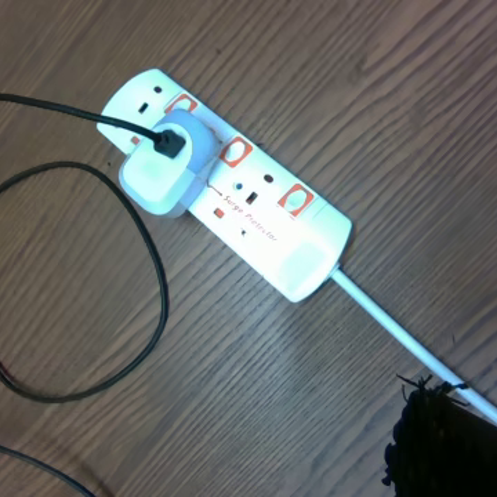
* **estimated depth of the plug at pixel (167, 166):** 29.0 centimeters
* **the plug at pixel (167, 166) grip opening:** 6.7 centimeters
